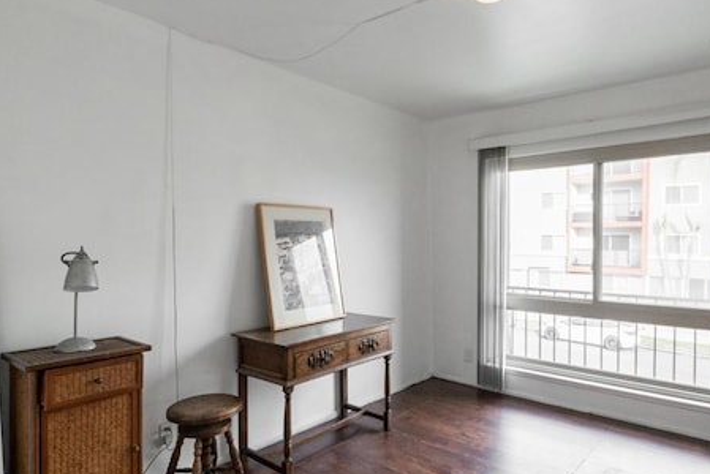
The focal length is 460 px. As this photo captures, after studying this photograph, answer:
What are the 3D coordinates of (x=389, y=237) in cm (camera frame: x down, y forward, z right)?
(1, 404, 32)

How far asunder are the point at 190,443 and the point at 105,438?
696 millimetres

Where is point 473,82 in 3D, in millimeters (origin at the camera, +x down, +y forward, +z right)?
(-1142, 3348, 890)

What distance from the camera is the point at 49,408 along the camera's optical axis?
190 cm

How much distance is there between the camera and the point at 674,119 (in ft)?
9.72

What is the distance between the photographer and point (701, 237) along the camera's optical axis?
9.81ft

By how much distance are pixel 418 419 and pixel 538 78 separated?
267cm

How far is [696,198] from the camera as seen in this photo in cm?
302

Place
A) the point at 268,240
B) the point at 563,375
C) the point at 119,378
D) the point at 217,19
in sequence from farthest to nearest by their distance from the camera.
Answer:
1. the point at 563,375
2. the point at 268,240
3. the point at 217,19
4. the point at 119,378

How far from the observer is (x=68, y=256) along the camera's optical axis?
2295 mm

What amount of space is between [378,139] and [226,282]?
1822mm

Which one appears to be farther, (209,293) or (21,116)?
(209,293)

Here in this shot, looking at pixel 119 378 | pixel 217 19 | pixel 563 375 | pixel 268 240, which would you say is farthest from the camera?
pixel 563 375

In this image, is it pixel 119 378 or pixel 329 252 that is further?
pixel 329 252

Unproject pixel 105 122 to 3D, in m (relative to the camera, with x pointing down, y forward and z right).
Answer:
(-0.57, 2.43, -1.23)

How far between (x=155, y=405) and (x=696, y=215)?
3676 millimetres

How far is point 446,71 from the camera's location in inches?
124

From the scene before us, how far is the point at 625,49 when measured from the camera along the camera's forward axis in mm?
2646

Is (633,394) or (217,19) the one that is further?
(633,394)

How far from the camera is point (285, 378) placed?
2562 millimetres

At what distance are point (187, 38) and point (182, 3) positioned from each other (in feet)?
1.19

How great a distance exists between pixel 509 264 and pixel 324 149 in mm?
1921

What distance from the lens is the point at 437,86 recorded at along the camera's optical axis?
135 inches
